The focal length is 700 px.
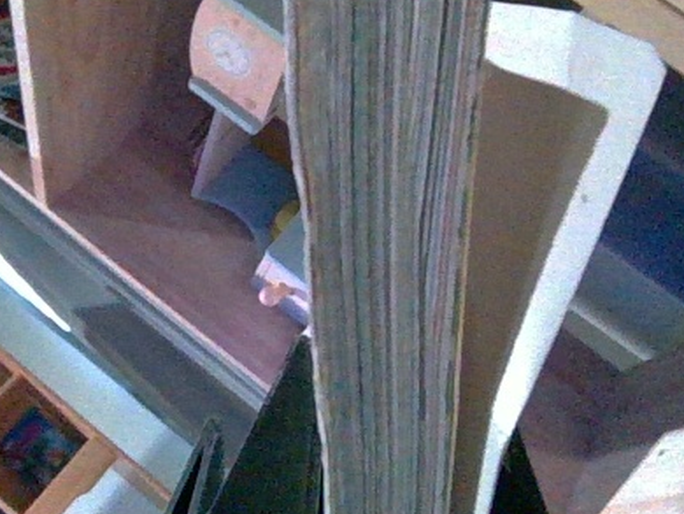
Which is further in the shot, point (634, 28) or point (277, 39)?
point (277, 39)

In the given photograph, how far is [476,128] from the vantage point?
0.221 ft

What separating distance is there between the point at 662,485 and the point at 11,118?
2.240ft

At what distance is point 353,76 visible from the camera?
0.064 meters

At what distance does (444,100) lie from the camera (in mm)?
66

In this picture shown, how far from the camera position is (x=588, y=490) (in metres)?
0.774

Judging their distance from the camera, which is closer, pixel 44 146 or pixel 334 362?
pixel 334 362

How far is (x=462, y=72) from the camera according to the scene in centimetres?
6.5

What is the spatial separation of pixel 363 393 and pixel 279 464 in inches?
0.51

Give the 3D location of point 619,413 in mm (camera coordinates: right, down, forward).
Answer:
(317, 177, 839)

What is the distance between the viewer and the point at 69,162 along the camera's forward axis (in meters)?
0.680

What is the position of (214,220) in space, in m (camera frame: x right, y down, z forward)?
(-0.138, -0.040, 0.749)

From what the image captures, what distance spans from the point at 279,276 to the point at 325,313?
620 mm

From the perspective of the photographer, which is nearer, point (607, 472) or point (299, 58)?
point (299, 58)

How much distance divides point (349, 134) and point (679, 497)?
26.35 inches

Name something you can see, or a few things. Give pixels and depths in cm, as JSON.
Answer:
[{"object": "paperback", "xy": [400, 218], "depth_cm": 6.8}]

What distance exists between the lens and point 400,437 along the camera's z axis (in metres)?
0.071

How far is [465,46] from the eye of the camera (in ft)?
0.212
